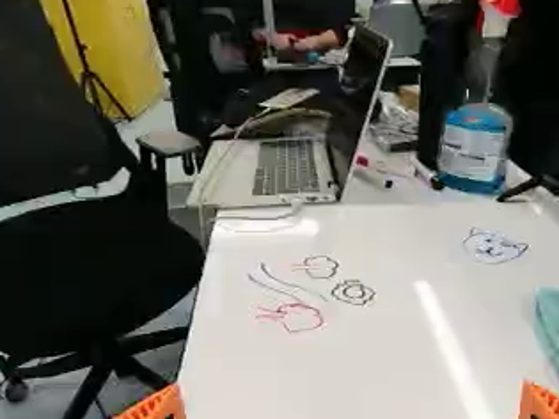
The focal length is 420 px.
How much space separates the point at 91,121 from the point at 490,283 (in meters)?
0.888

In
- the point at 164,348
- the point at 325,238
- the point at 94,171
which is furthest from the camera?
the point at 164,348

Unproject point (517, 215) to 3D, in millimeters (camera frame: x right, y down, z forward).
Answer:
(345, 5, 583)

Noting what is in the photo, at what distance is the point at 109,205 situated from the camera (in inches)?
44.57

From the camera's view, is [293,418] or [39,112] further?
[39,112]

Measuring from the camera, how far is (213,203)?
0.660m

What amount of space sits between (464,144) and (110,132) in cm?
77.1

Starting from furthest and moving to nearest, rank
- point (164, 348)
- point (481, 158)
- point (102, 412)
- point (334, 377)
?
point (164, 348) → point (102, 412) → point (481, 158) → point (334, 377)

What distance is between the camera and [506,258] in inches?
18.94

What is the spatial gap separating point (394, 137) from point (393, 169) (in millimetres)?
152

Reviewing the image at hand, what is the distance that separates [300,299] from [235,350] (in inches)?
3.79

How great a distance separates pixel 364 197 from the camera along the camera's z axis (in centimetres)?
67.4

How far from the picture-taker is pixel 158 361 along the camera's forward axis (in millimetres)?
1379

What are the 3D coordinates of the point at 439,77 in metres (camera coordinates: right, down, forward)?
(0.248, -0.201, 0.679)

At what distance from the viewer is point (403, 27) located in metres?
1.875

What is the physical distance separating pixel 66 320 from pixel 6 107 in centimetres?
40.4

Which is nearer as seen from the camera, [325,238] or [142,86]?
[325,238]

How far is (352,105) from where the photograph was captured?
66.1cm

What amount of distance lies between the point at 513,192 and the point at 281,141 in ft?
1.531

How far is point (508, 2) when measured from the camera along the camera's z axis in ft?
1.864

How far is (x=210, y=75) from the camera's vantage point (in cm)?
138.9

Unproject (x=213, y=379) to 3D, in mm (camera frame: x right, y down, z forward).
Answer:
(-56, 141, 346)

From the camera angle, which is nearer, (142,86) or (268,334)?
(268,334)
